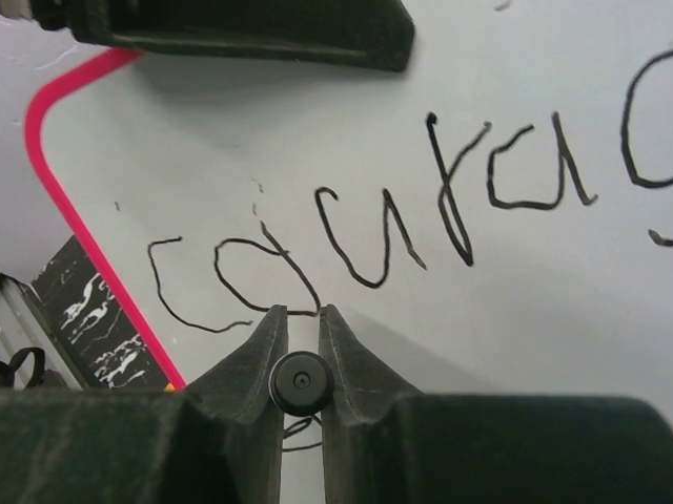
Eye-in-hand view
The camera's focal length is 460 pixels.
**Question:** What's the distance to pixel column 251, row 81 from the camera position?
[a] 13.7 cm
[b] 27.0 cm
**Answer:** [a]

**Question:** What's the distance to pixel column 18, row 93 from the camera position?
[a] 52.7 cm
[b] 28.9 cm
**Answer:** [a]

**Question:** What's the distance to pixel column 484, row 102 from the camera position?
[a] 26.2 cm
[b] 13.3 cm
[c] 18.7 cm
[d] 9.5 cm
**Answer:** [b]

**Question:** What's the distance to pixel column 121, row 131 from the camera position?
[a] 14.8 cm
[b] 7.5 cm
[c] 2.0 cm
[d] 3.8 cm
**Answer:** [a]

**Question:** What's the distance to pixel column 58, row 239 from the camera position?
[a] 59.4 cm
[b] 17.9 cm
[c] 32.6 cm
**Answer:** [a]

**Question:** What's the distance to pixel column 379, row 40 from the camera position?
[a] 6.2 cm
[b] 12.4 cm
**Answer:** [b]

